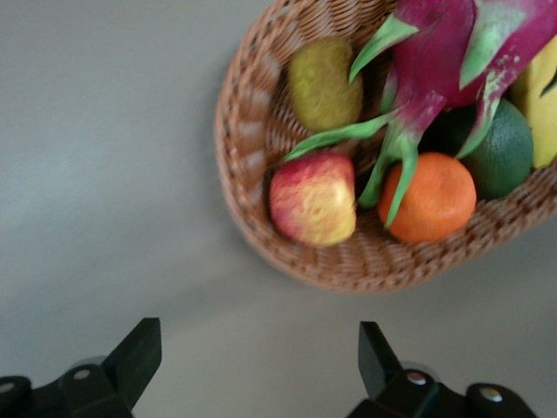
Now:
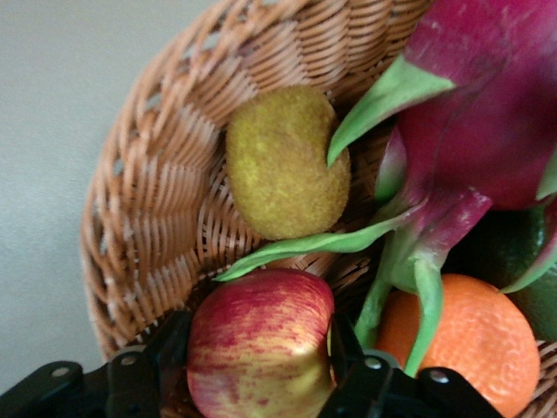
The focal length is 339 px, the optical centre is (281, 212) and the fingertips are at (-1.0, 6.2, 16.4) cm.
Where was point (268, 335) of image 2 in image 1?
[319, 175]
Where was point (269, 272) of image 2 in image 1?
[317, 151]
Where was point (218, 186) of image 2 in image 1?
[278, 108]
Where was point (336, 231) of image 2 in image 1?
[355, 123]
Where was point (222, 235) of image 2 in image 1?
[282, 139]
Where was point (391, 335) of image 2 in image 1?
[388, 190]
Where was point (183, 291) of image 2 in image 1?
[262, 171]
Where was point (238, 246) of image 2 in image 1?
[292, 145]
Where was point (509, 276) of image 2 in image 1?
[459, 147]
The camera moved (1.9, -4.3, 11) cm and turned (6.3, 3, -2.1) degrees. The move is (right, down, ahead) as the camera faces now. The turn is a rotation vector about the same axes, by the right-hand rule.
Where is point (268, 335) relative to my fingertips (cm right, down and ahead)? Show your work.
In image 1: (319, 175)
Lens distortion: small
Corrected for the turn = (319, 175) rotated by (-6.3, -3, 2.1) degrees = (302, 214)
Parallax in y = 214 - 335 = -121 px
Pixels from centre = 214 - 212 = 2 px
Depth = (focal length · move down - pixels from centre · move ahead) / parallax = (339 · (-4.3) - 2 · 11) / (-121) = (-1457.7 - 22) / (-121) = -1479.7 / (-121) = 12.2 cm
Right of the camera = (x - centre x) · depth / focal length = (268 - 281) · 12.2 / 339 = -0.5 cm
Down from the camera = (y - centre y) · depth / focal length = (335 - 212) · 12.2 / 339 = 4.4 cm
From the fingertips = (right, down, depth) - fingertips = (-0.5, 4.4, 12.2) - (-1.0, 6.2, 16.4) = (0.5, -1.8, -4.2) cm
Between the fingers? no
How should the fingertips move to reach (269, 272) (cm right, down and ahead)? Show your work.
In image 1: (317, 151)
Lens distortion: small
Corrected for the turn = (317, 151) rotated by (-6.3, -3, 2.1) degrees = (300, 190)
Parallax in y = 190 - 272 = -82 px
Pixels from centre = 190 - 212 = -22 px
Depth = (focal length · move down - pixels from centre · move ahead) / parallax = (339 · (-4.3) - (-22) · 11) / (-82) = (-1457.7 - (-242)) / (-82) = -1215.7 / (-82) = 14.8 cm
Right of the camera = (x - centre x) · depth / focal length = (269 - 281) · 14.8 / 339 = -0.5 cm
Down from the camera = (y - centre y) · depth / focal length = (272 - 212) · 14.8 / 339 = 2.6 cm
From the fingertips = (right, down, depth) - fingertips = (-0.5, 2.6, 14.8) - (-1.0, 6.2, 16.4) = (0.5, -3.6, -1.6) cm
Between the fingers? no
